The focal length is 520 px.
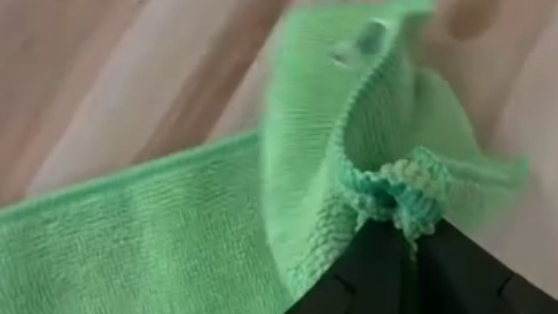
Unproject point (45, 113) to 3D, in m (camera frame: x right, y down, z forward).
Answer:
(-0.082, -0.016, 0.201)

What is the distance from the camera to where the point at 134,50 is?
201 millimetres

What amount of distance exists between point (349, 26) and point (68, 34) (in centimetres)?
10.1

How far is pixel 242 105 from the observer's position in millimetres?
204

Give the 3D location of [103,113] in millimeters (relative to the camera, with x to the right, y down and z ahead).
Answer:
(-62, -16, 202)

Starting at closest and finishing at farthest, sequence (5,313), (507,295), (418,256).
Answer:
(507,295) < (418,256) < (5,313)

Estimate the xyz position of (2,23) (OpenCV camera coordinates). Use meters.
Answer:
(-0.095, -0.047, 0.198)

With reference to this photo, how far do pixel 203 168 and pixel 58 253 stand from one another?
0.188 ft

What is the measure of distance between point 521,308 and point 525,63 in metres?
0.17

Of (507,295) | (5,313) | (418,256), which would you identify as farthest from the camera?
(5,313)

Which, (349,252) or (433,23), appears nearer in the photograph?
(349,252)

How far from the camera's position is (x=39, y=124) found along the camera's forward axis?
201 millimetres

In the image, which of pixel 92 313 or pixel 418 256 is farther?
pixel 92 313

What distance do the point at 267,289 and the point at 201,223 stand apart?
1.35 inches

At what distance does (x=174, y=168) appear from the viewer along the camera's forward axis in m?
0.20

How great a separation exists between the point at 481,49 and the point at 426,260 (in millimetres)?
152

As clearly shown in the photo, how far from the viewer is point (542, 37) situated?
0.21 meters

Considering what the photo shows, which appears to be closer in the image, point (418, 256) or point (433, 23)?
point (418, 256)

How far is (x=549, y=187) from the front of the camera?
0.21 metres

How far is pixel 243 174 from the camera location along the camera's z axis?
19.9 cm

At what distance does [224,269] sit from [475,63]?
0.13 metres

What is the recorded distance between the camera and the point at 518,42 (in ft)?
0.68

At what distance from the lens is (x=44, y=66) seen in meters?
0.20
